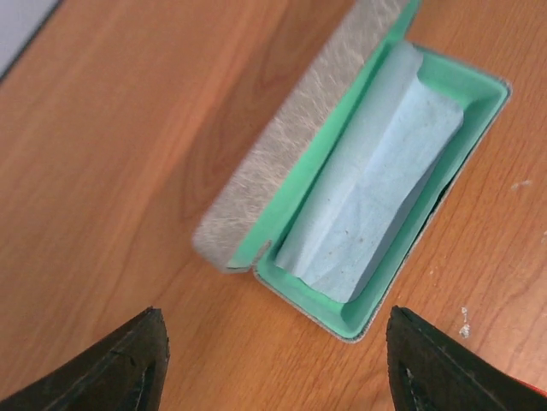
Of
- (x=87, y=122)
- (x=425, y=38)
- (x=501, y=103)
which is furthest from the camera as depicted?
(x=87, y=122)

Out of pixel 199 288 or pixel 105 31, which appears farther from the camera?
pixel 105 31

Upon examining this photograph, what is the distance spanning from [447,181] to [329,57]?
9.6 cm

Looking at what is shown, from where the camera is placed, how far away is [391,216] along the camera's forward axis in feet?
0.599

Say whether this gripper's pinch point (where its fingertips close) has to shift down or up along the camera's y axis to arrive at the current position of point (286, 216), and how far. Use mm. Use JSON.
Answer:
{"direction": "up", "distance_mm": 30}

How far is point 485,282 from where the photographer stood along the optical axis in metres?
0.171

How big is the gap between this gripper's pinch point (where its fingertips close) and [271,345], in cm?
9.6

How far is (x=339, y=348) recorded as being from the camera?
175 mm

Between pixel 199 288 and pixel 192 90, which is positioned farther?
pixel 192 90

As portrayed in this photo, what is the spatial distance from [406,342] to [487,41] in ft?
0.673

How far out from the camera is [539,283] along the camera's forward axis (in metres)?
0.167

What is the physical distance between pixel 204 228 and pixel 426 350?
74 millimetres

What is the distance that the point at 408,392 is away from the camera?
3.16 inches

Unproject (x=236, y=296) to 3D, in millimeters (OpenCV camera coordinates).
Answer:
(-20, 51, 191)

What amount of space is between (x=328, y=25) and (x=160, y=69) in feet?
0.396

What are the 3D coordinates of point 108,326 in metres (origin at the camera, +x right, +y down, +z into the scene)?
(-0.097, 0.072, 0.199)

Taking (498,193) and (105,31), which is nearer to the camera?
(498,193)

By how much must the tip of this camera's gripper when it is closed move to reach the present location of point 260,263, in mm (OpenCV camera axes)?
(-7, -5, 81)

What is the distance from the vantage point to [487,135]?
7.40 inches

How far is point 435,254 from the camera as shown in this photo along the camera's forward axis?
0.178m

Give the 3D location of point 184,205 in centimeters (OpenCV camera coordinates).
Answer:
(-5.4, -0.1, 21.0)

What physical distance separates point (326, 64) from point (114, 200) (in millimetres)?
164

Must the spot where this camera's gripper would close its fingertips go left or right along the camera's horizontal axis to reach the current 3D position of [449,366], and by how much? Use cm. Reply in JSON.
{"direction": "right", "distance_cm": 3.2}

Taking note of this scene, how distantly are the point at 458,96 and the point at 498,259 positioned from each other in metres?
0.094

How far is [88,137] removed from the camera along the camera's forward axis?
0.768ft

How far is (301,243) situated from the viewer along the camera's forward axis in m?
0.168

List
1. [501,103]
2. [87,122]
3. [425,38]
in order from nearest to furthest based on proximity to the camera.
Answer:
[501,103] < [425,38] < [87,122]
